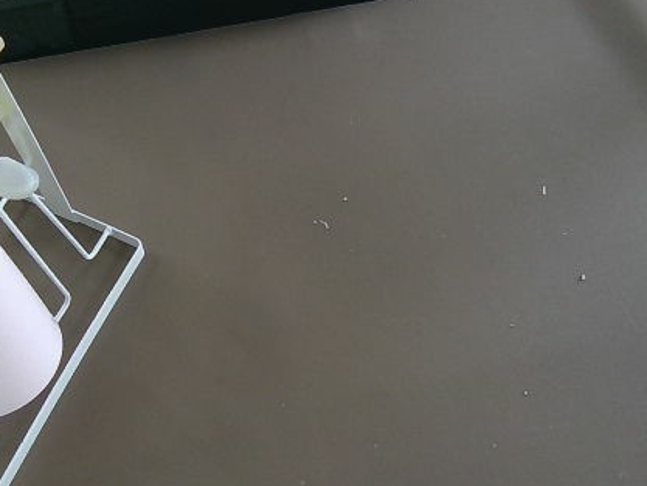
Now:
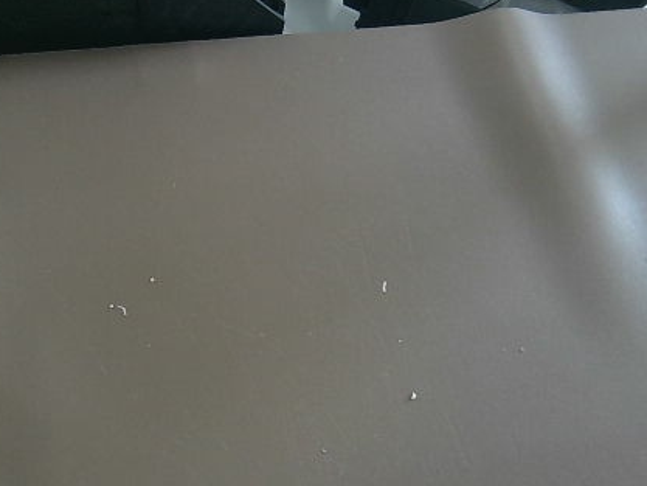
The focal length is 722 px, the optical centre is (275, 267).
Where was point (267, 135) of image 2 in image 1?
[423, 76]
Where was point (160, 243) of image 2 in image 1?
[347, 169]
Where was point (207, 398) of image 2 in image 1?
[406, 289]
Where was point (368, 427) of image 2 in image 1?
[548, 305]
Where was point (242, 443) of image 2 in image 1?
[442, 323]
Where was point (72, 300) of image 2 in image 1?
[282, 219]
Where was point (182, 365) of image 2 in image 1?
[381, 265]
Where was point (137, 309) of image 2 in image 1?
[336, 223]
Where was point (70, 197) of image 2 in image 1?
[267, 139]
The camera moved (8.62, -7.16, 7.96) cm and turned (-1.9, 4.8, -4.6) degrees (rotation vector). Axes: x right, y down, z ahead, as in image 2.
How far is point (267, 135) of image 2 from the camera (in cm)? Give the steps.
In image 1: (423, 76)
Lens distortion: small
Without the rotation = (423, 76) rotated by (1.9, -4.8, 4.6) degrees = (378, 63)
Shift in x = 378 − 267 = 111 px
Pixels from centre = 378 − 275 = 103 px
Depth = (focal length × move right − pixels from centre × move ahead) ÷ shift = (722 × 8.62 − 103 × 7.96) ÷ 111 = (6223.64 − 819.88) ÷ 111 = 5403.76 ÷ 111 = 48.7 cm
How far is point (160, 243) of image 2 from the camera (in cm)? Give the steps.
In image 1: (347, 169)
Lens distortion: small
Without the rotation = (347, 169) rotated by (1.9, -4.8, 4.6) degrees = (295, 149)
Shift in x = 295 − 160 = 135 px
Pixels from centre = 295 − 275 = 20 px
Depth = (focal length × move right − pixels from centre × move ahead) ÷ shift = (722 × 8.62 − 20 × 7.96) ÷ 135 = (6223.64 − 159.2) ÷ 135 = 6064.44 ÷ 135 = 44.9 cm
